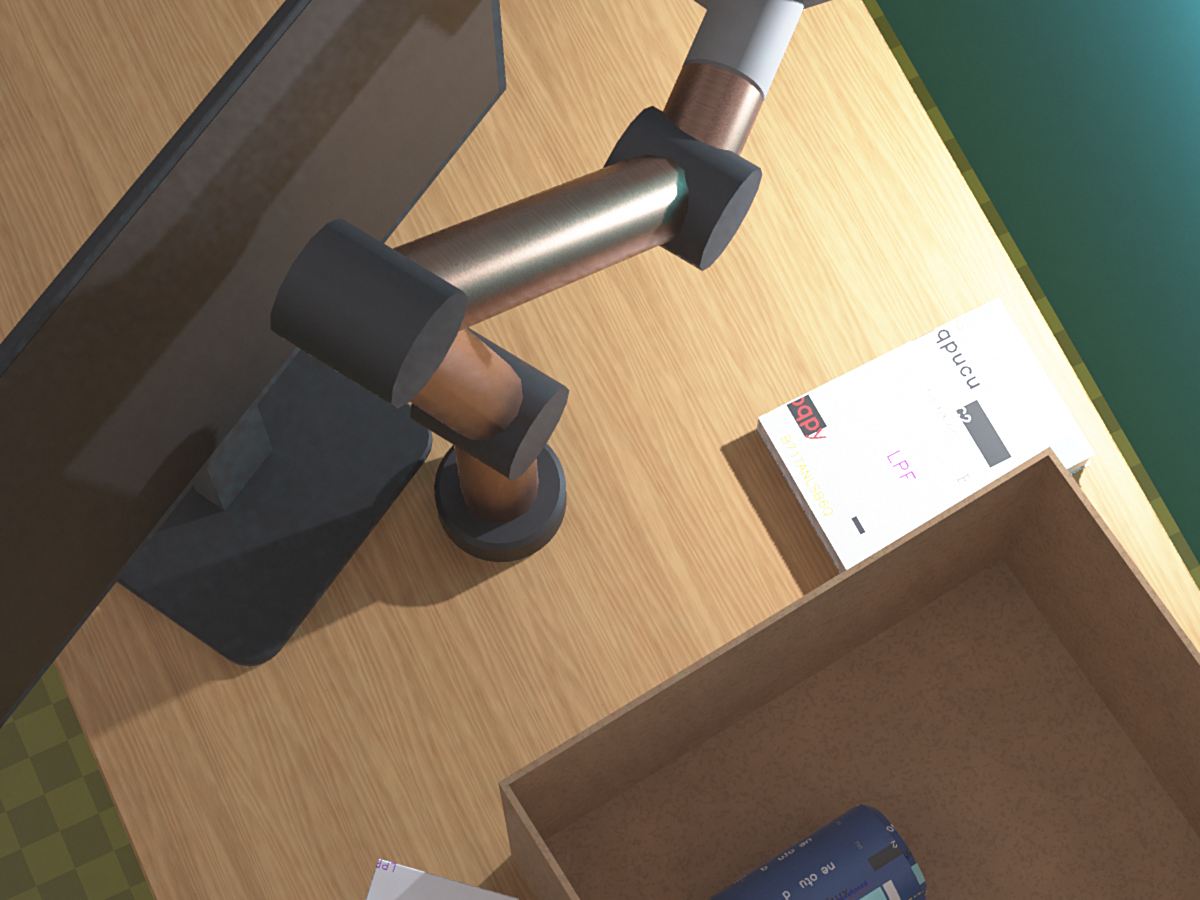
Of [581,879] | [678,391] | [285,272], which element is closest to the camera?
[285,272]

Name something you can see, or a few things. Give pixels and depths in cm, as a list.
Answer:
- monitor (200, 349): 167.5 cm

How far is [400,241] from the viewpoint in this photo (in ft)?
6.584

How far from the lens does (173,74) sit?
205.3 cm

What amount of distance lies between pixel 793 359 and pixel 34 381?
2.164 ft

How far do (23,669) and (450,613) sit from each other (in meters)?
0.317

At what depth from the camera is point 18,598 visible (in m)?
1.649

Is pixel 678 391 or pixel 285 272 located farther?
pixel 678 391

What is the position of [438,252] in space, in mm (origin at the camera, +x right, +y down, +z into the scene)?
(-84, -102, 1439)

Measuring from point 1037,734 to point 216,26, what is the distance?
0.795 m

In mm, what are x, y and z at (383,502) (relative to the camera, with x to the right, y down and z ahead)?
(-151, 37, 1930)

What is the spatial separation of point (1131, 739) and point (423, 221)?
622mm

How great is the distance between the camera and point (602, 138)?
6.671 feet

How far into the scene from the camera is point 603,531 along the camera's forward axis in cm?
193.3

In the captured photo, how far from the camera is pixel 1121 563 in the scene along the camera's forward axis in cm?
170.2

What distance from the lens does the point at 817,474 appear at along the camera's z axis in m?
1.921

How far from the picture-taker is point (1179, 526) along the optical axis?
8.811 feet

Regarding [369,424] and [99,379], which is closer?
[99,379]
